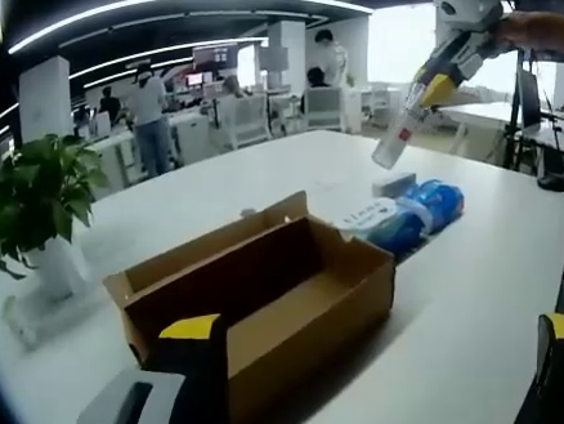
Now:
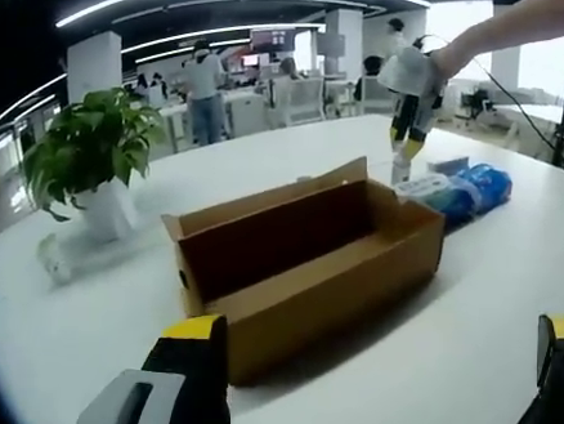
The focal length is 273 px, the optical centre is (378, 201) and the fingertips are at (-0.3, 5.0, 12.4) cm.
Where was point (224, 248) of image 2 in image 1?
[172, 308]
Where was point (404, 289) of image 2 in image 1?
[361, 332]
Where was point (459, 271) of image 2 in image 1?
[416, 302]
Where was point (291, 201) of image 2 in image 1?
[237, 247]
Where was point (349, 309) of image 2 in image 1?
[306, 366]
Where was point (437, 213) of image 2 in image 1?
[384, 252]
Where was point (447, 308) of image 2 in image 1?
[409, 346]
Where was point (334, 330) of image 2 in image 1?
[295, 386]
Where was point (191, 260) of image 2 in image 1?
[140, 328]
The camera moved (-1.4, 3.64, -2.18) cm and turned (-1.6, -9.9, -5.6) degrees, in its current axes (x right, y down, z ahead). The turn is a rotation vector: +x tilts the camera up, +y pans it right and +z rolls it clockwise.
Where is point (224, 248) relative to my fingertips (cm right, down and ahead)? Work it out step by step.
Match in image 1: (172, 308)
Lens distortion: too large to triangulate
Depth by eye: about 29.8 cm
Right of the camera: about -19.1 cm
Down from the camera: about 5.8 cm
From the fingertips = (right, down, depth) - fingertips = (-19.1, 5.8, 29.8) - (-0.3, 5.0, 12.4) = (-18.8, 0.8, 17.4) cm
Would closing now pinch that exact spot? no
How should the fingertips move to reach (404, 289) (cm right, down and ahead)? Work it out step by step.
Match in image 1: (361, 332)
Lens distortion: too large to triangulate
Depth by eye: about 31.5 cm
Right of the camera: about 3.2 cm
Down from the camera: about 10.5 cm
From the fingertips = (right, down, depth) - fingertips = (3.2, 10.5, 31.5) - (-0.3, 5.0, 12.4) = (3.5, 5.5, 19.1) cm
Would closing now pinch that exact spot? no
